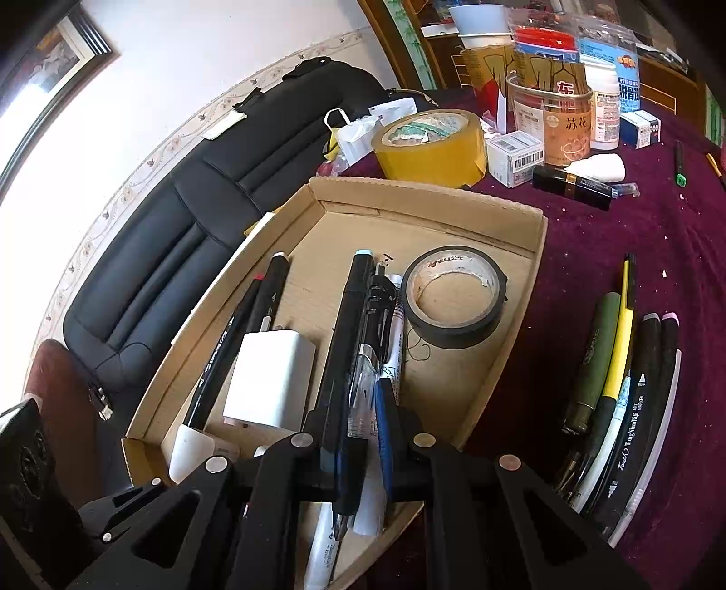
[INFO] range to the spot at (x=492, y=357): 0.130 meters
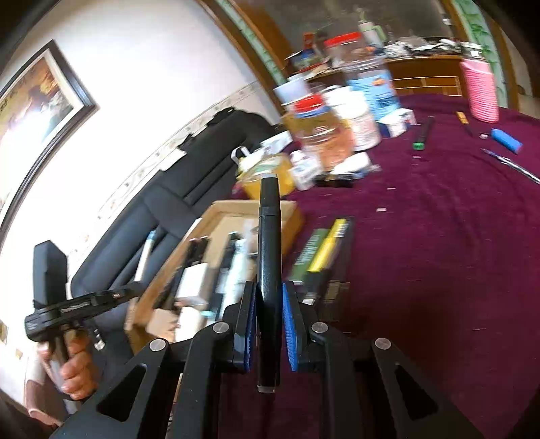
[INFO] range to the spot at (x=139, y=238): 1.024 meters
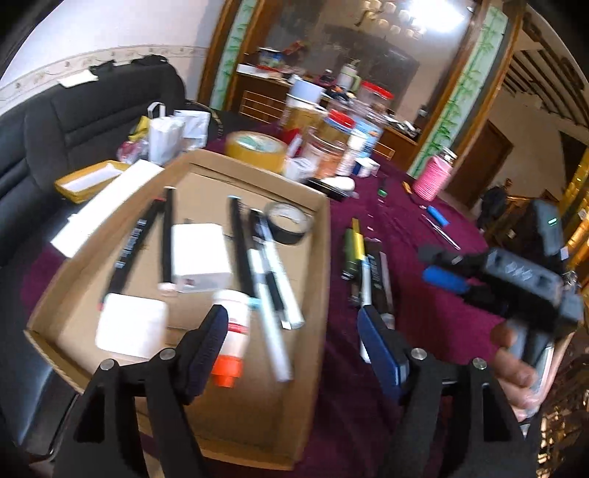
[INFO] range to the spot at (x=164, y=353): 0.070 meters
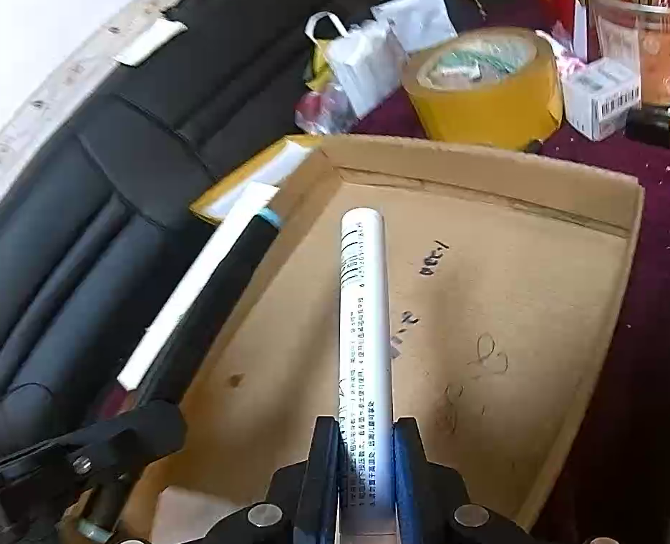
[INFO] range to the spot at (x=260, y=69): 1.046 meters
